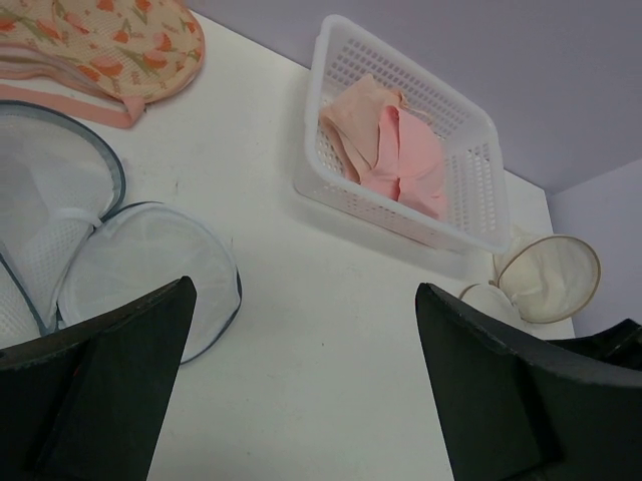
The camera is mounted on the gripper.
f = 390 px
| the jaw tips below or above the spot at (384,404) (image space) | above |
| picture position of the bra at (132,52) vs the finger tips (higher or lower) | higher |
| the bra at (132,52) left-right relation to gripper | left |
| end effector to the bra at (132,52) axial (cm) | 34.9 |
